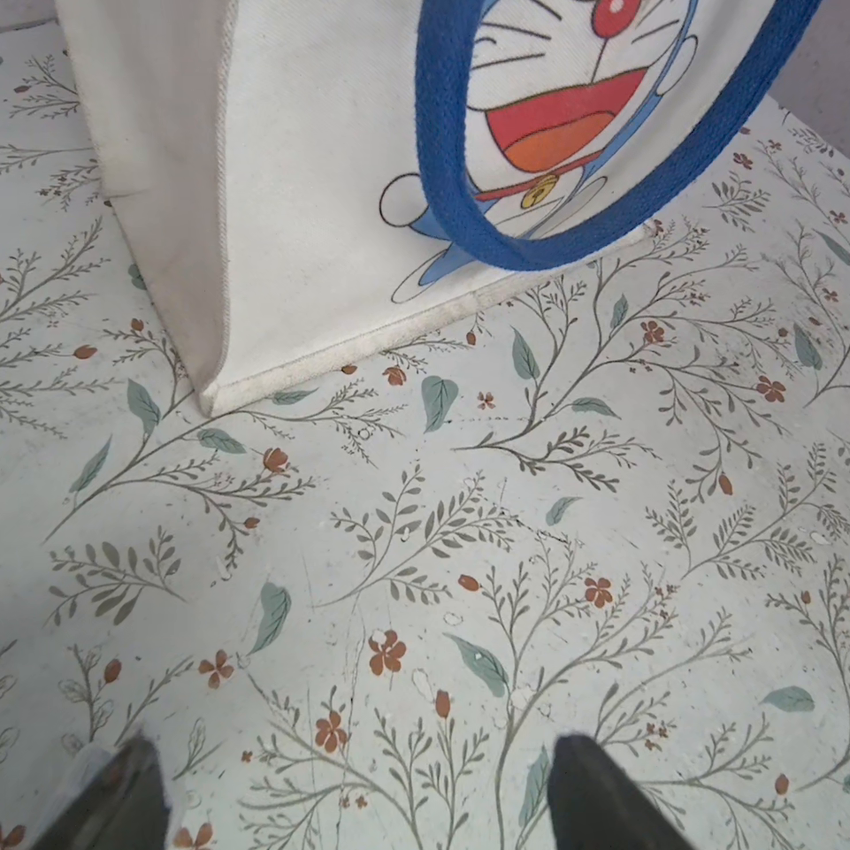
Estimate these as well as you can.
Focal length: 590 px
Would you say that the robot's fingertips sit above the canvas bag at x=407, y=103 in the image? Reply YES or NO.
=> NO.
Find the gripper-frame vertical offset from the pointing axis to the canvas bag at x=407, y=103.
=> 89 mm up.
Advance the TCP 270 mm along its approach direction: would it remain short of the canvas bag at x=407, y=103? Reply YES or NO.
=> NO.
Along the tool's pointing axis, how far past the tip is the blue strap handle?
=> ~119 mm.
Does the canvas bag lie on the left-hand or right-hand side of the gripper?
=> Right.
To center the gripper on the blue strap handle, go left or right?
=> Right.
